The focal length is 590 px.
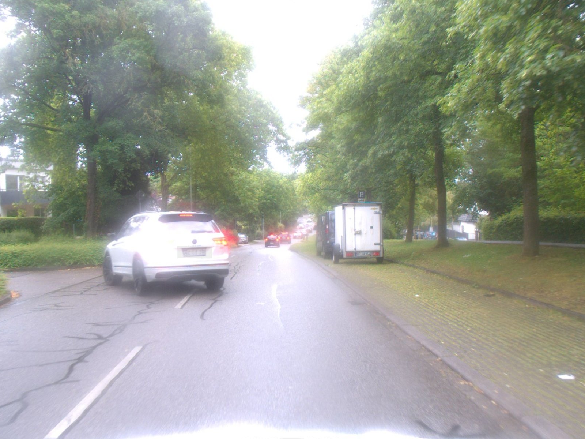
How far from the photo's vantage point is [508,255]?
15708 mm

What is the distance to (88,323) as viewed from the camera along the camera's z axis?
8.80 metres

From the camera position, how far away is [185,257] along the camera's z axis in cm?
1137

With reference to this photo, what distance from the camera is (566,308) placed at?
9.03m

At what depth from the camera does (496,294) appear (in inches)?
443

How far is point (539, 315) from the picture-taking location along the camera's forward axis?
8847 mm

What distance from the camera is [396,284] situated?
13.5 m

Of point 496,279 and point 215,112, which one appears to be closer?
point 496,279

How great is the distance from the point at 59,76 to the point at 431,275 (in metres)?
20.1

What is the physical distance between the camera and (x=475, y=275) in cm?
1368

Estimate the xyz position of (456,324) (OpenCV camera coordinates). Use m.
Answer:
(2.35, 1.43, 8.49)

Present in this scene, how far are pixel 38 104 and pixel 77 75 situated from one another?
2774mm

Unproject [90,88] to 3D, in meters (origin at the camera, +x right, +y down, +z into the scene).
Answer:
(-9.01, -5.55, 26.24)

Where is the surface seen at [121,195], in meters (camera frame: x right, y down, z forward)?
(-9.15, -1.21, 31.63)

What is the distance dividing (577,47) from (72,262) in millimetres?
19863

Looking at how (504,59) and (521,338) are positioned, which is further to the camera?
(521,338)

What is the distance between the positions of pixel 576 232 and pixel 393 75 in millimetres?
11290

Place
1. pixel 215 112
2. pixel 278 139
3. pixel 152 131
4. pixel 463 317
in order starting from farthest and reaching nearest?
1. pixel 278 139
2. pixel 215 112
3. pixel 152 131
4. pixel 463 317

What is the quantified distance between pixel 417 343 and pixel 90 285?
1010 centimetres

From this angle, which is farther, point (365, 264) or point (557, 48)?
point (365, 264)

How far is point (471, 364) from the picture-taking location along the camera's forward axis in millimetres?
6192

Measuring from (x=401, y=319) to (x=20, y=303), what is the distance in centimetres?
739

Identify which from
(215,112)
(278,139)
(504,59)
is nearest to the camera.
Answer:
(504,59)
